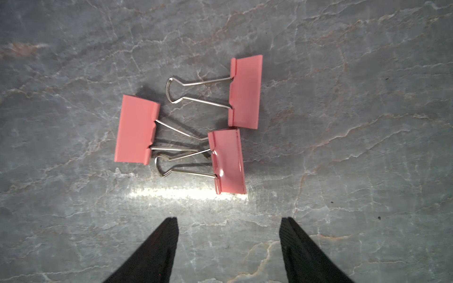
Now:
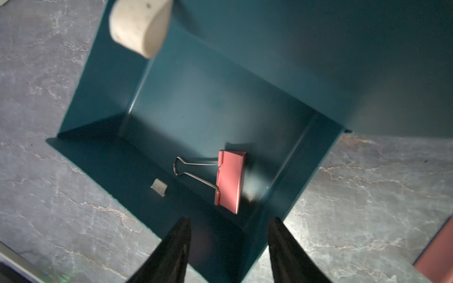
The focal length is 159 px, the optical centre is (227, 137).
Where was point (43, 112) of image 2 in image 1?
out of view
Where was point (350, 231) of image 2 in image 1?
[67, 143]
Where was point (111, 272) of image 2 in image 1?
out of view
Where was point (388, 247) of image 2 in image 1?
[101, 144]
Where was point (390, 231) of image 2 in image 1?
[96, 129]
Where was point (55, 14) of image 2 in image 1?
out of view
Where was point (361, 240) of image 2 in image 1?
[79, 148]
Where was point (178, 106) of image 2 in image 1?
out of view
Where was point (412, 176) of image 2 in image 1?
[90, 67]
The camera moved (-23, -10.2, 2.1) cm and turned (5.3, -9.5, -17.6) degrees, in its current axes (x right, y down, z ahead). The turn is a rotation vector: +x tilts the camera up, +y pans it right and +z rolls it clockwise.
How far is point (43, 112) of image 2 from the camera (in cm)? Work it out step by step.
In image 1: out of view, so can't triangulate
Estimated depth ≈ 21.8 cm
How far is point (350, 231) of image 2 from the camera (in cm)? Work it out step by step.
In image 1: (67, 143)
Lens distortion: small, but non-square pixels can throw off triangulation
Estimated depth ≈ 14.6 cm
